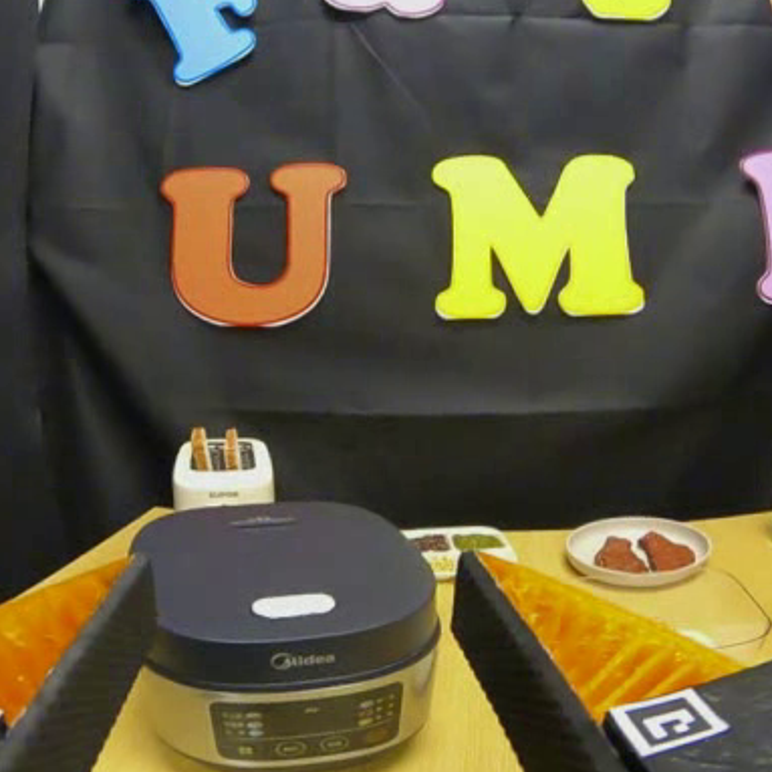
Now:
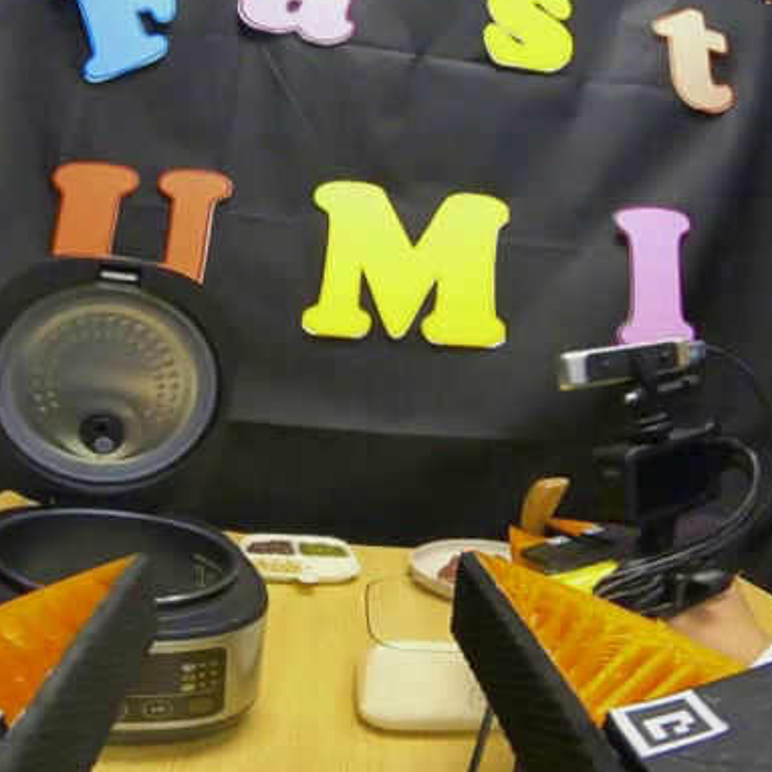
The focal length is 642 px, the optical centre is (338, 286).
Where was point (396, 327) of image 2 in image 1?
[532, 302]
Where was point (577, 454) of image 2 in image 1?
[728, 418]
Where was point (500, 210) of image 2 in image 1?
[624, 169]
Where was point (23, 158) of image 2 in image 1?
[127, 172]
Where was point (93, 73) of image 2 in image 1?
[184, 77]
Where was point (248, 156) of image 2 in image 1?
[358, 141]
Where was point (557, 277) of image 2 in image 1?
[690, 233]
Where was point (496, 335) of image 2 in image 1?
[635, 300]
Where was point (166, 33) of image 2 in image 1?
[251, 26]
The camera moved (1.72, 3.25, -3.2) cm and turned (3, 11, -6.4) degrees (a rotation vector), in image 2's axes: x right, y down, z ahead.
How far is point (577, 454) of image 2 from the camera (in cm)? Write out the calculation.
Match in image 1: (728, 418)
Lens distortion: too large to triangulate
Estimated depth ≈ 104.9 cm
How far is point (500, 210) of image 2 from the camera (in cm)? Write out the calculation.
Match in image 1: (624, 169)
Lens distortion: too large to triangulate
Estimated depth ≈ 112.4 cm
